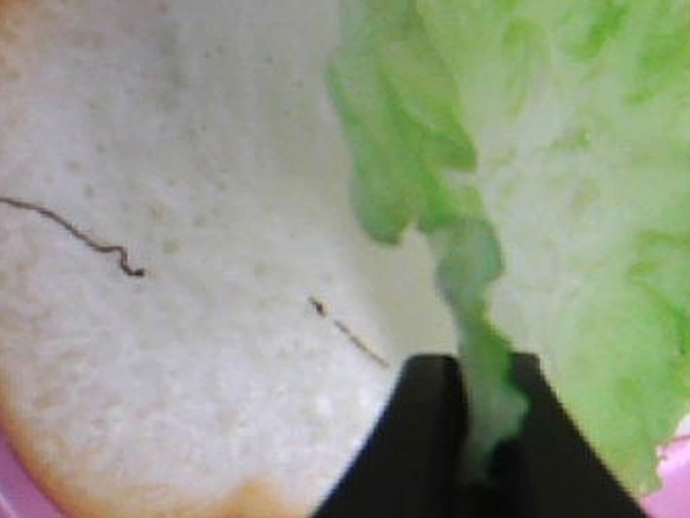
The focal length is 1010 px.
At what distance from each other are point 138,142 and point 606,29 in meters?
0.071

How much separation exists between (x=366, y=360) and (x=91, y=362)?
0.040m

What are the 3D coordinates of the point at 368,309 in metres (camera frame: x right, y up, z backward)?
(0.004, -0.008, -0.158)

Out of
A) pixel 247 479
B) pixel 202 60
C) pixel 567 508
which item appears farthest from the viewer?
pixel 247 479

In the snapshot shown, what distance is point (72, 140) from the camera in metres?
0.140

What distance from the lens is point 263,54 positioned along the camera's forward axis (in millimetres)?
142

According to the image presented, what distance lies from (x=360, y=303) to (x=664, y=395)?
57mm

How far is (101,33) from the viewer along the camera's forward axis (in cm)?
13.8

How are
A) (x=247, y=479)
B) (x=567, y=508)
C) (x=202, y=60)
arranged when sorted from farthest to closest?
1. (x=247, y=479)
2. (x=202, y=60)
3. (x=567, y=508)

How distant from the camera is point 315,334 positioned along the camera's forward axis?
0.157 metres

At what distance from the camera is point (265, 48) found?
142mm

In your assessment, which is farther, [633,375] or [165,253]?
[633,375]

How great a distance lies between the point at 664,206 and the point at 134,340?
8.5cm

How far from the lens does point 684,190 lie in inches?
6.41

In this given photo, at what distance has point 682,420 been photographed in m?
0.179

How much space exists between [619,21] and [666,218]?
0.034m

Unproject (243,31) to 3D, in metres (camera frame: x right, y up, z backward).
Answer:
(-0.014, 0.031, -0.141)

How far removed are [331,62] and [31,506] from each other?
0.085 meters

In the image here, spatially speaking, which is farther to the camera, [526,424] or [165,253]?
[165,253]

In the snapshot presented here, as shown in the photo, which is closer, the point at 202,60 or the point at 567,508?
the point at 567,508

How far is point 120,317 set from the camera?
15.0cm

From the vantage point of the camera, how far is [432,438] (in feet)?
0.317

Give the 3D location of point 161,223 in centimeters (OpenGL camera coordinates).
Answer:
(-2.6, 0.5, -14.7)
